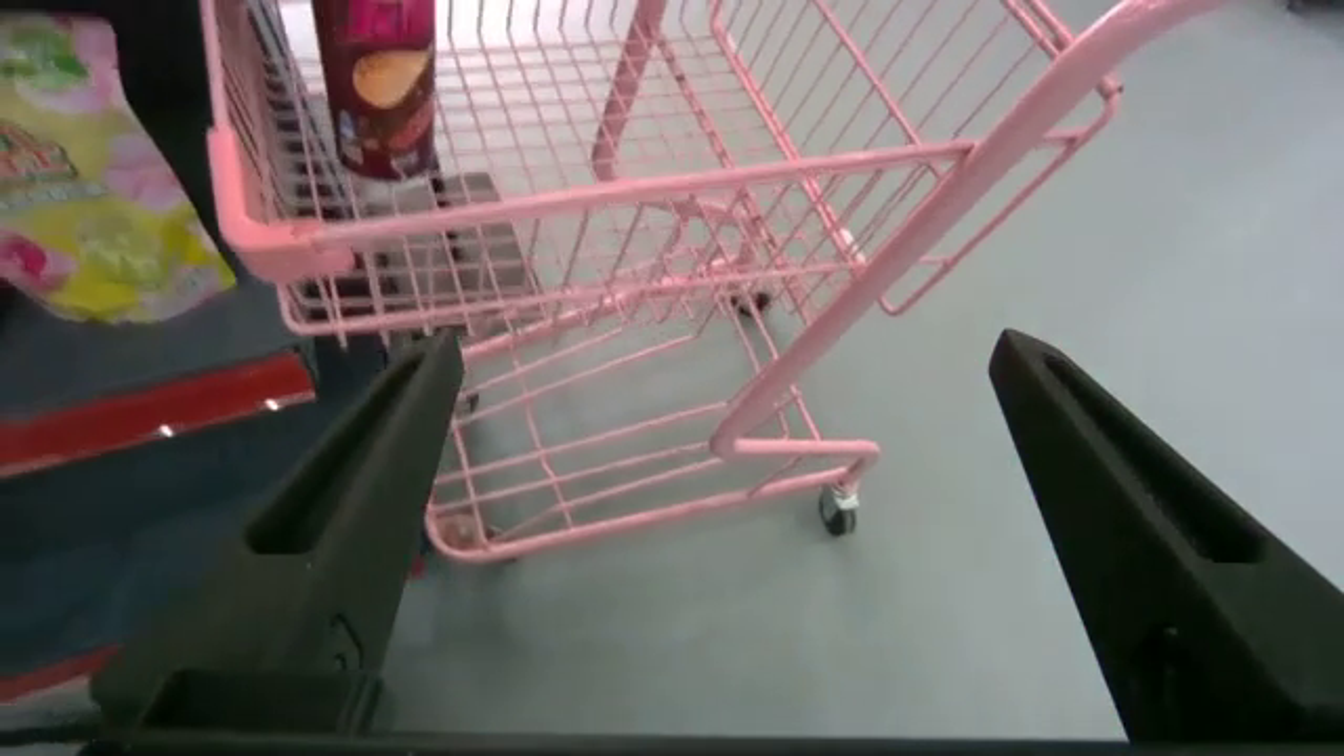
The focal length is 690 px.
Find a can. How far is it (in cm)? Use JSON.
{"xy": [374, 32], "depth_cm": 39.2}
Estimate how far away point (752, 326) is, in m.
1.13
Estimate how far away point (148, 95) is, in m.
0.60
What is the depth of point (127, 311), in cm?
50.7
